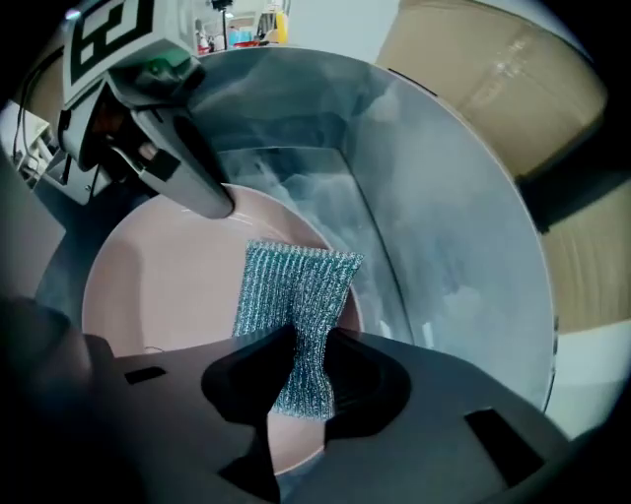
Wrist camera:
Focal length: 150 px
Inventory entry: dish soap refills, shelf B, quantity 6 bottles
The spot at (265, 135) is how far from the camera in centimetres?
16.4

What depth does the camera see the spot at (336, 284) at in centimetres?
10.5

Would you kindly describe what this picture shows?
A wrist or gripper camera looks down into a grey basin, where dark jaws hold a shiny, ribbed scrubbing pad over a round pink dish while another gripper reaches in from the upper left.

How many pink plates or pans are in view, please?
One

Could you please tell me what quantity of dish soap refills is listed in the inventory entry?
The entry lists 6 bottles of dish soap refills.

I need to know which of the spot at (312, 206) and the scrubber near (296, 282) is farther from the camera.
spot at (312, 206)

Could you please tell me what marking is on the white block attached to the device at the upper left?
A black-and-white square marker pattern

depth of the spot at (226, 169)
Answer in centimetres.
15.6

